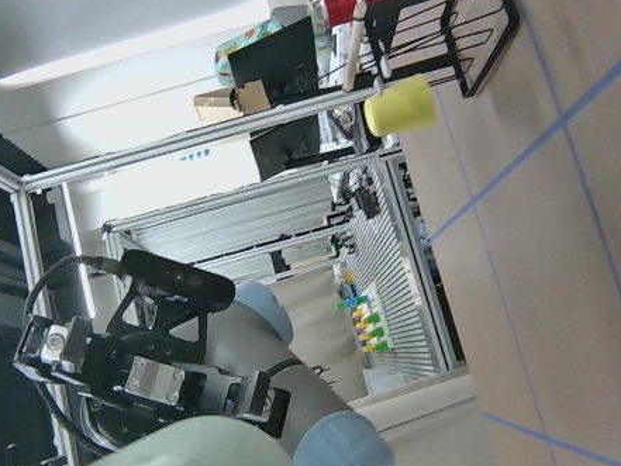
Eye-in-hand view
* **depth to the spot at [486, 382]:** 38.9 inches.
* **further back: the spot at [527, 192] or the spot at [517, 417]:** The spot at [517, 417].
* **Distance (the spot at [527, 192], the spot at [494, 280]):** 7.5 inches.
